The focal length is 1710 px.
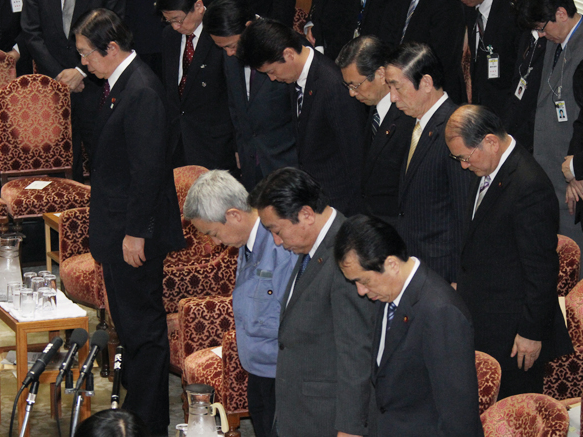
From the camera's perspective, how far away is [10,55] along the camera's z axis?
13.7 m

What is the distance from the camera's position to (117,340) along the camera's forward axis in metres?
9.48

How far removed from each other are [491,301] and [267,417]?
995mm

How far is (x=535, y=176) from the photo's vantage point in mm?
5827

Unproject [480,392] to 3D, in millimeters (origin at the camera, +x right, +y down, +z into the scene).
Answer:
(583, 537, 5273)

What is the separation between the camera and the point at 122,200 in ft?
24.8

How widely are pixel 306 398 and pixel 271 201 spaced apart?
0.65 meters

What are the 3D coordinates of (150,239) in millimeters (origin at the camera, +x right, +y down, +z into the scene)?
(-624, 93, 7557)

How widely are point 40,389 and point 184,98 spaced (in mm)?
2481

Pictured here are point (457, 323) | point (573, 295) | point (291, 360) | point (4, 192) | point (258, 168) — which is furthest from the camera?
point (4, 192)

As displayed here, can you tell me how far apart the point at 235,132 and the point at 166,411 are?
8.24ft

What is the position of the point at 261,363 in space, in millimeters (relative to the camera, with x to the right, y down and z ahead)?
(-107, 517, 6092)

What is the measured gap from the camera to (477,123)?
5923 millimetres

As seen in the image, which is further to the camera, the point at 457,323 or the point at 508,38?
the point at 508,38

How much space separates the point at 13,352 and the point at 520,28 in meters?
3.02

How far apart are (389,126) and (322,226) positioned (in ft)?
6.30

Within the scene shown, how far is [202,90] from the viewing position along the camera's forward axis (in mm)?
10882

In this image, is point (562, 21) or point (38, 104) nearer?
point (562, 21)

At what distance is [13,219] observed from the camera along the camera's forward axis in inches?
474

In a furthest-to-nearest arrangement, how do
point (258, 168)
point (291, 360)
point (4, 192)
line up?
point (4, 192) → point (258, 168) → point (291, 360)

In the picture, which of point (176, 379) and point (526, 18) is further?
point (176, 379)

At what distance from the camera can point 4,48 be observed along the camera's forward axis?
14240mm

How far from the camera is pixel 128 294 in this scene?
7.69m
